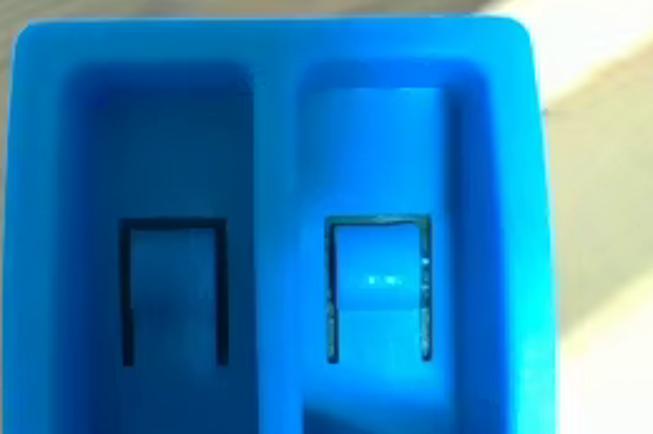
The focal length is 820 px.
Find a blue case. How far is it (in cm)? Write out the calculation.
Location: (277, 269)
Endpoints: (3, 393), (553, 393)
Apparent size = 553 − 3 = 550 px
True size ≈ 5.0 cm
Distance from the camera = focal length × true size ÷ apparent size = 820 × 5.0 ÷ 550 = 7.5 cm
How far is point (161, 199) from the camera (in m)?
0.081
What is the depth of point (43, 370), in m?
0.073
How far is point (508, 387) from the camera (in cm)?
7.4
